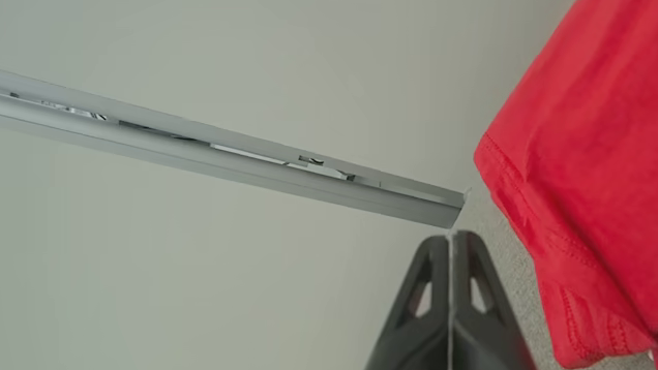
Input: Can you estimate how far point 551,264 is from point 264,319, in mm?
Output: 825
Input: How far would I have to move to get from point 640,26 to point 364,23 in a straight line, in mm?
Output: 521
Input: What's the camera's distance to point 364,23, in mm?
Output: 666
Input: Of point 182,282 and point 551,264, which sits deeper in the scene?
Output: point 182,282
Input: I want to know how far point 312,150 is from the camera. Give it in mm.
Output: 776
